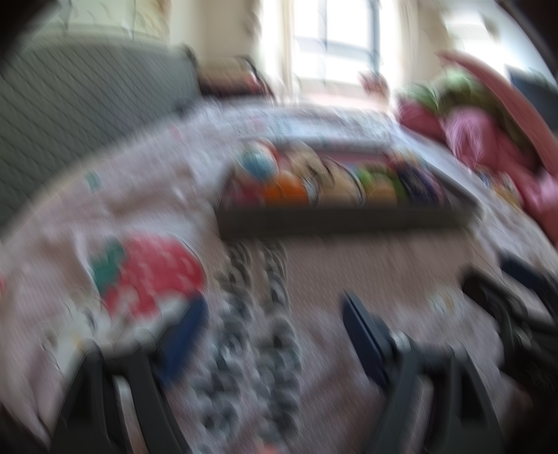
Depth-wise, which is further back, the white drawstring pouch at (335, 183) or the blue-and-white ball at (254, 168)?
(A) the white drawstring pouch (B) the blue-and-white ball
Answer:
B
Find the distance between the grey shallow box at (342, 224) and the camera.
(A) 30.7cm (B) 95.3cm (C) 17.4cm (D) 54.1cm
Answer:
C
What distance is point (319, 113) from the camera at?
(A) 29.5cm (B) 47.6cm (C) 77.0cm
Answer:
C
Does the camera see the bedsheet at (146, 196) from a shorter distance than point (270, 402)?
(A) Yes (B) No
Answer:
B
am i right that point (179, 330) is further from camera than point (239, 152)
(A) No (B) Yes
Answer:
A
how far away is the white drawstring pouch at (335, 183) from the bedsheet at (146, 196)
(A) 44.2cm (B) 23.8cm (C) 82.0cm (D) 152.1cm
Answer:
B
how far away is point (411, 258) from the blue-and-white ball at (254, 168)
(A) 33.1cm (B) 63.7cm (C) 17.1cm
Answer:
C
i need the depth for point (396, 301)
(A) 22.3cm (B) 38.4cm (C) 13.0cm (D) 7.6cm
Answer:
C
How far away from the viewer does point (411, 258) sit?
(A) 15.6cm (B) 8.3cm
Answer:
A
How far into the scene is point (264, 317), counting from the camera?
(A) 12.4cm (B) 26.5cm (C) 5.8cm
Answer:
A
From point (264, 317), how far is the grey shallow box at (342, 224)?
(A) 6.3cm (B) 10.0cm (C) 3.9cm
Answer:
B
